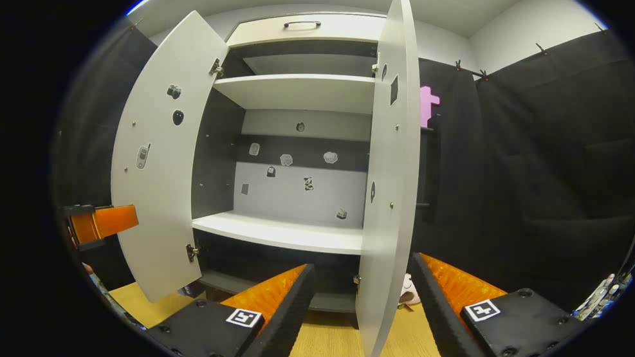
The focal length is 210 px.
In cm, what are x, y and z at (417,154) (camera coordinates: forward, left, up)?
(18.5, -9.8, 2.7)

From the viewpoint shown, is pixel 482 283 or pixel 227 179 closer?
pixel 482 283

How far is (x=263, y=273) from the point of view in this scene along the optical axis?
0.630 meters

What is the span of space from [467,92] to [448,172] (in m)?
0.630

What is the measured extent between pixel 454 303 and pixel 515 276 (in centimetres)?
110.1

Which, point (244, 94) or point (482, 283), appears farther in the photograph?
point (244, 94)

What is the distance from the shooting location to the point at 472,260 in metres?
0.841

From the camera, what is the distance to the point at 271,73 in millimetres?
746

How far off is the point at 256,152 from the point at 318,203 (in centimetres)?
33.6

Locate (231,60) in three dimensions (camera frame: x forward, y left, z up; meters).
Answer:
(0.551, 0.317, 0.442)

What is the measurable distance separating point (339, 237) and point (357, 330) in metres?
0.374

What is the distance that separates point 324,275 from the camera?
0.685m

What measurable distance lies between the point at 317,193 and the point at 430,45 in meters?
2.172

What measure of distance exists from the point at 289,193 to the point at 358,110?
0.442 metres

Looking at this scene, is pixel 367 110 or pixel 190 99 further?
pixel 367 110

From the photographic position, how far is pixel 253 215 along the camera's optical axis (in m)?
0.745

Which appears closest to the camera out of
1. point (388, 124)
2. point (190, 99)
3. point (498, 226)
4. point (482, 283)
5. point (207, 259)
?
point (482, 283)

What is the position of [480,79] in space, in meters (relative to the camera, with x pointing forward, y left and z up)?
(0.933, -1.088, 0.795)

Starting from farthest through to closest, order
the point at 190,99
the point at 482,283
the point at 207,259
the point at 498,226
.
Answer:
the point at 498,226, the point at 207,259, the point at 190,99, the point at 482,283

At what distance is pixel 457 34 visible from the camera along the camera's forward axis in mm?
1534

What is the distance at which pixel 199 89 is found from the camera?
1.499 feet

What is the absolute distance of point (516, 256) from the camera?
574 millimetres

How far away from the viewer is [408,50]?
0.623 ft
